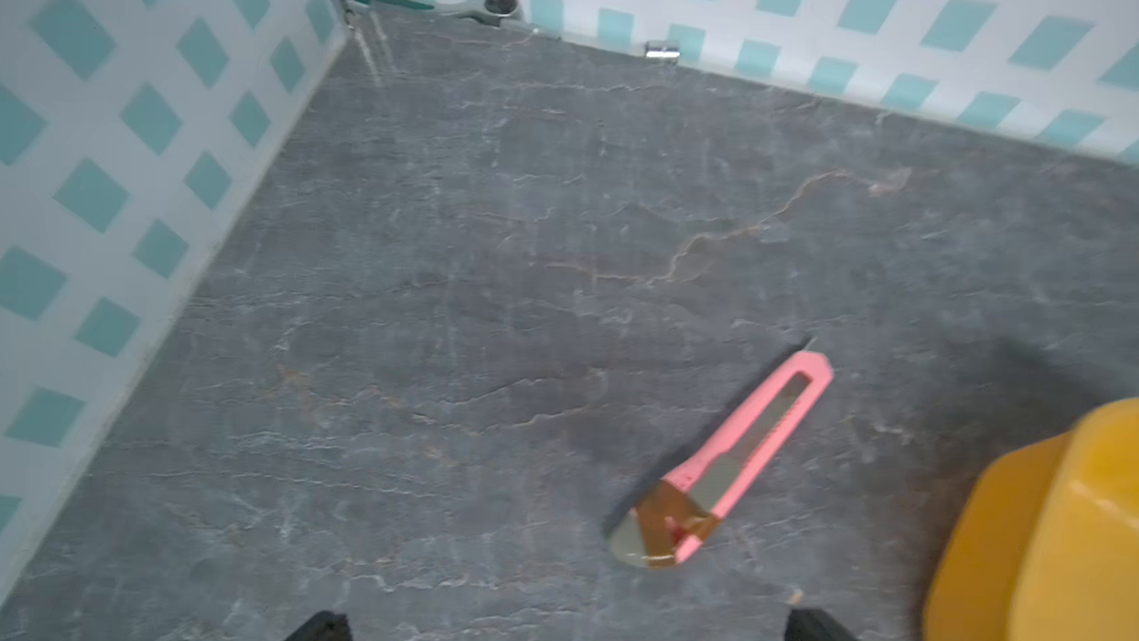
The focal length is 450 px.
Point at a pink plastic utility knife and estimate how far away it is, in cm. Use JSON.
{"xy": [673, 519], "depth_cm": 22.6}
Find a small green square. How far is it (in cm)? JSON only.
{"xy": [41, 424], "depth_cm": 25.9}
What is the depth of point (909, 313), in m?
0.281
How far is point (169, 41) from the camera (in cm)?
28.7
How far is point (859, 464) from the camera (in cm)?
24.9
